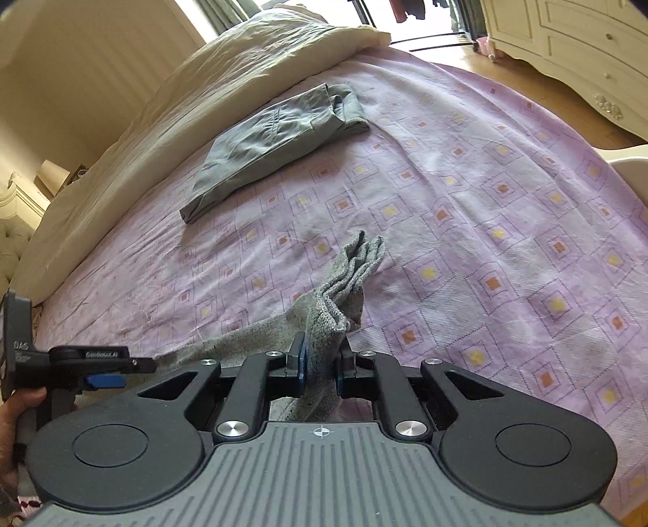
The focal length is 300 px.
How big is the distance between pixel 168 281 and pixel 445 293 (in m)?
0.385

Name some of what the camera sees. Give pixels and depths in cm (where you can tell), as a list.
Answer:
- cream duvet [161, 121]: 89.2 cm
- grey pants [344, 292]
- white dresser [567, 53]

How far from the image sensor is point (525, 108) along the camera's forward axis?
0.287 meters

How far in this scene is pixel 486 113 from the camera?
0.321 m

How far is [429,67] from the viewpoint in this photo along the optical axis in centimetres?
44.2

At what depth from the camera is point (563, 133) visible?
23.9 centimetres

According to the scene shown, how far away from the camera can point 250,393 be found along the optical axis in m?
0.072

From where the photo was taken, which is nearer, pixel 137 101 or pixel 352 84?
pixel 352 84

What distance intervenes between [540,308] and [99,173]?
4.926ft

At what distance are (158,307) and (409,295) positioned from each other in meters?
0.353

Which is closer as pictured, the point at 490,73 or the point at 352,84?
the point at 352,84

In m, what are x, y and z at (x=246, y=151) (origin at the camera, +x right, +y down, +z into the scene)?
(-0.121, -0.200, 0.459)

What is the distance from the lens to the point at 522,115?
290 millimetres

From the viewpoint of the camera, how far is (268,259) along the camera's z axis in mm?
344

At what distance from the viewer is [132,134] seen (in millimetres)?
1037

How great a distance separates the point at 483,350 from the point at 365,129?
341 mm

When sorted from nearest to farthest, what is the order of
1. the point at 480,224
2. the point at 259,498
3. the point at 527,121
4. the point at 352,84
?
the point at 259,498 < the point at 480,224 < the point at 527,121 < the point at 352,84

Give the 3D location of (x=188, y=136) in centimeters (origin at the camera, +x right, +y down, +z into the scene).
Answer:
(-32.9, -34.0, 65.1)
